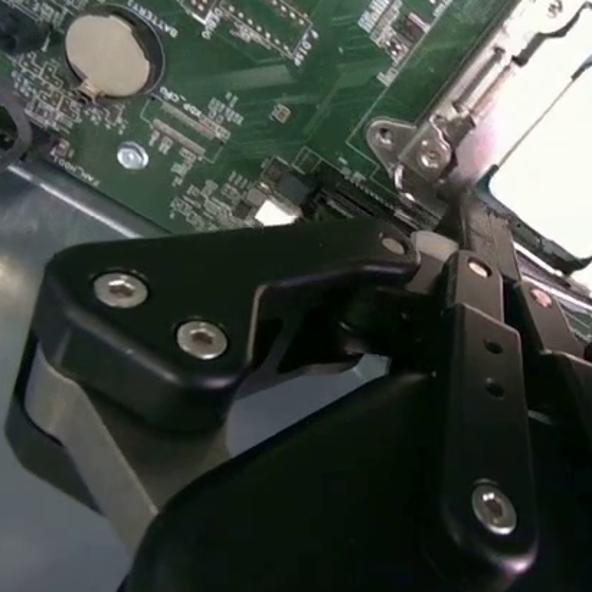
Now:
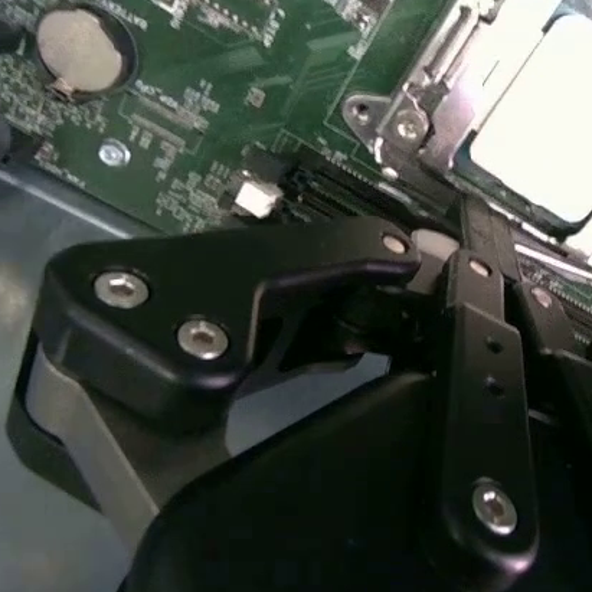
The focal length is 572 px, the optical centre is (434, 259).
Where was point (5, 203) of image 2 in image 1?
[19, 198]
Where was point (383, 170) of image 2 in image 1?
[402, 194]
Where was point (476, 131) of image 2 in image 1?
[497, 166]
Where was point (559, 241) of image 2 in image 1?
[565, 274]
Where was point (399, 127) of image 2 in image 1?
[422, 156]
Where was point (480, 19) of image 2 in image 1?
[512, 60]
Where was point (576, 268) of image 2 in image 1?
[578, 300]
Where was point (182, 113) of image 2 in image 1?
[205, 122]
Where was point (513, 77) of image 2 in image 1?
[538, 118]
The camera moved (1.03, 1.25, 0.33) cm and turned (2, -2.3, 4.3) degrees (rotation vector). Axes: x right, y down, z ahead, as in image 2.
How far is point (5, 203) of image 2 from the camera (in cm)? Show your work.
Same point in image 1: (19, 198)
Lens distortion: too large to triangulate
Depth by eye ≈ 15.0 cm
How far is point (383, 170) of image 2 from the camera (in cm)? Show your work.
Same point in image 1: (402, 194)
Lens distortion: small
With the camera's turn undone = (402, 194) rotated by (-2, 2.3, -4.3) degrees = (421, 216)
Disparity in y = 216 - 170 = 46 px
Pixels from centre = 216 - 259 = -43 px
Depth = (focal length * move down - pixels from centre * move ahead) / disparity = (572 * 1.25 - (-43) * 0.33) / 46 = (715 - (-14.19)) / 46 = 729.19 / 46 = 15.9 cm
